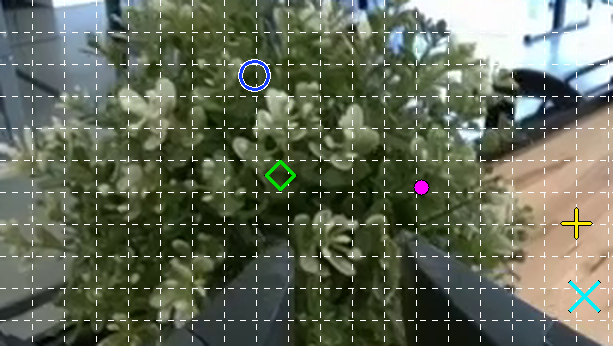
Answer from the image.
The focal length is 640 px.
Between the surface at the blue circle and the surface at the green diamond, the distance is 0.037 m.
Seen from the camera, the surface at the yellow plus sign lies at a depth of 0.494 m.
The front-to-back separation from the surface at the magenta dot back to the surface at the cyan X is 0.216 m.
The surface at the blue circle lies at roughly 0.205 m from the camera.
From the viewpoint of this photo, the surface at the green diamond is 0.188 m away.
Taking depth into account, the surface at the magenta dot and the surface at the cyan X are 0.268 m apart.
